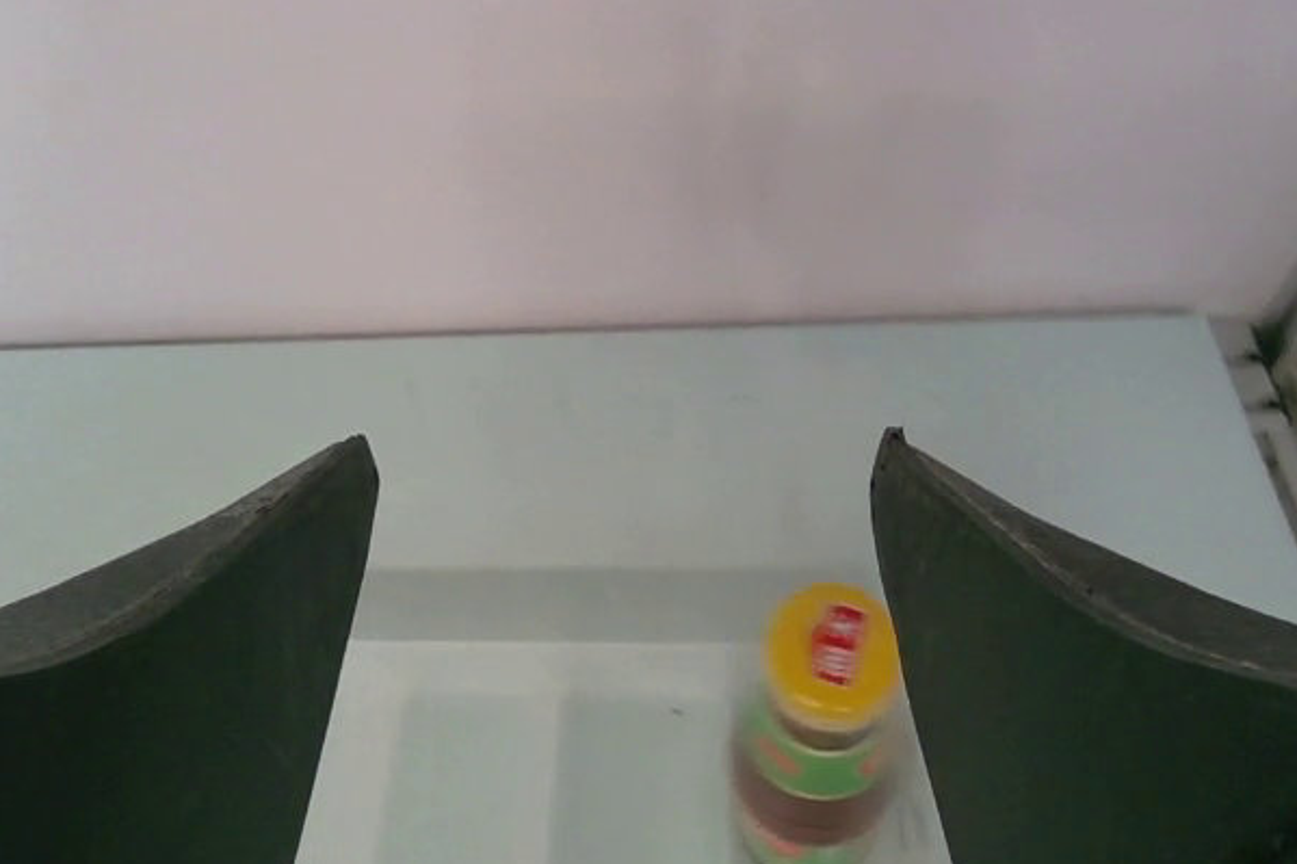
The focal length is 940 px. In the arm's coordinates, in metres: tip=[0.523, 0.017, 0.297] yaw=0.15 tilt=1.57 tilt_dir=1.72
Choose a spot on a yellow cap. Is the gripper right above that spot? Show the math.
Yellow cap: at (832, 648)
Spot straight below the gripper: (714, 844)
Offset right in the image: about 0.039 m
Offset up in the image: about 0.002 m
Image right, in the arm's axes = (cos(yaw), sin(yaw)) = (cos(0.15), sin(0.15)) = (0.989, 0.149)
Image up, in the arm's axes = (-sin(yaw), cos(yaw)) = (-0.149, 0.989)
Move = offset right * image right + offset up * image up = 0.039 * (0.989, 0.149) + 0.002 * (-0.149, 0.989) = (0.038, 0.008) m
Target = tip + move = (0.523, 0.017) + (0.038, 0.008) = (0.561, 0.025) m
Distance to move = sqrt(0.038^2 + 0.008^2) = 0.039 m
Lined up (within 0.02 m)? 0.039 >= 0.02, so no
